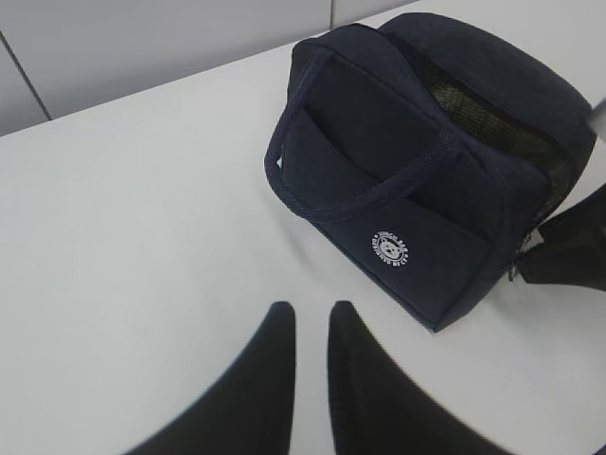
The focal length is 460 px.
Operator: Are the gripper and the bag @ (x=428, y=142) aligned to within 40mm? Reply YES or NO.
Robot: NO
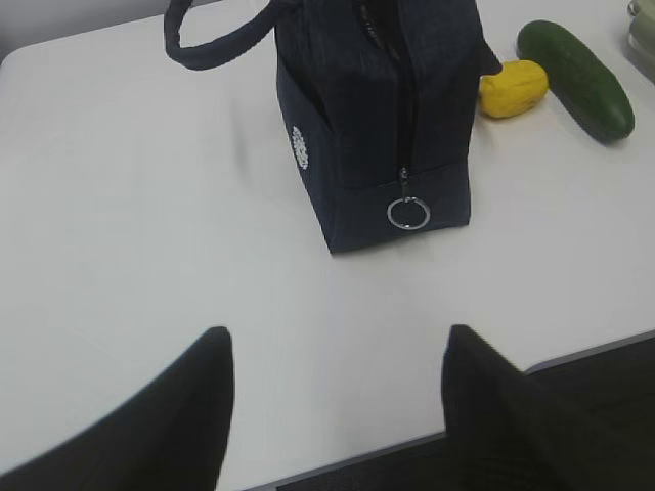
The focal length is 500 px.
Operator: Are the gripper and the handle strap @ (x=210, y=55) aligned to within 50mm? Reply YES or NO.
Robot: NO
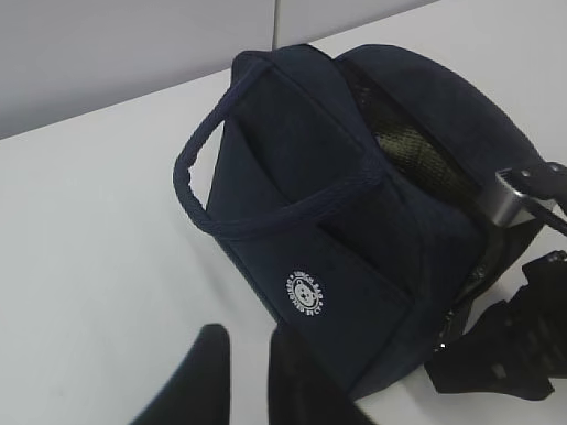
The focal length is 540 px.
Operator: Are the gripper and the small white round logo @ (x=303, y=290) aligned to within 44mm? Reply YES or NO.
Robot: NO
